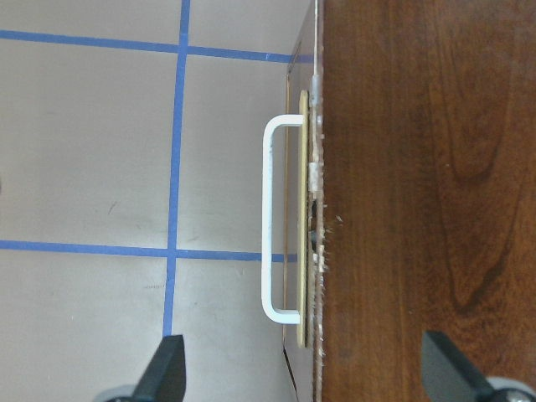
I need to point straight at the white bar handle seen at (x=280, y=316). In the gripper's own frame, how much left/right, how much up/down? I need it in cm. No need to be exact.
Left by 1 cm, down by 5 cm.
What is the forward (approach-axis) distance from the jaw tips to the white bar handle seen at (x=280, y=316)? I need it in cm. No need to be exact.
15 cm.
